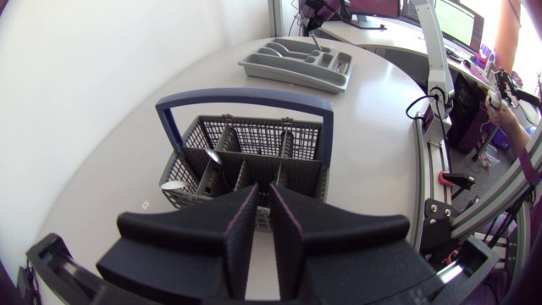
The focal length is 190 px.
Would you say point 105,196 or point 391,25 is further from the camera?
point 391,25

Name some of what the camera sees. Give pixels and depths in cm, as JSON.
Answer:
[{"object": "basket", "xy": [246, 157], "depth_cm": 26.1}]

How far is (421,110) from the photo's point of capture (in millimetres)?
456

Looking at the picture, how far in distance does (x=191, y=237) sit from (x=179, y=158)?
274 millimetres

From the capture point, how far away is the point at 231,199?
0.245ft

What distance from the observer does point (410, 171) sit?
1.079 ft

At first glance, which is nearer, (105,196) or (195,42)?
(105,196)

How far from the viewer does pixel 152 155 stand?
17.16 inches

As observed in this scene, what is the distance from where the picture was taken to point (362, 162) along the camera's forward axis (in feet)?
1.196

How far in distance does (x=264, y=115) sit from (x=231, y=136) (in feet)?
0.623

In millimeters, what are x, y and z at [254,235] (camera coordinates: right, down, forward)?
(-14, 161, 288)

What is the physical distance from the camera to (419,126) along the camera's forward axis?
36.5 cm

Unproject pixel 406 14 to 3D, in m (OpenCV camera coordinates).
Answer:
(1.606, -1.387, 1.361)

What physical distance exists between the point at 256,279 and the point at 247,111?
400mm

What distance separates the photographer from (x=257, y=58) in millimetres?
650

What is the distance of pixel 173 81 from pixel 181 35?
0.215 m

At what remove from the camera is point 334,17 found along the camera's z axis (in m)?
1.169
